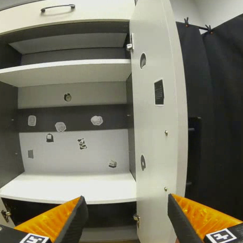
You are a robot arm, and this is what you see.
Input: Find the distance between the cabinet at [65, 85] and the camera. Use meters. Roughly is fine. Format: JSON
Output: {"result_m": 0.70}
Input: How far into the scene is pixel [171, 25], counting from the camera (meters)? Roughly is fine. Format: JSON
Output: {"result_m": 0.19}
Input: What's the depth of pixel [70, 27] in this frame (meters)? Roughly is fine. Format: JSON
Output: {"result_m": 0.46}
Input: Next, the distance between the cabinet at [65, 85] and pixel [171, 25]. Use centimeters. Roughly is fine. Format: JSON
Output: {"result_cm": 60}
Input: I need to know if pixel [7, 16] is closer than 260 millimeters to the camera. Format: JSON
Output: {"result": false}
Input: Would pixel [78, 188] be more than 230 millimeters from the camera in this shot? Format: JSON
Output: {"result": true}
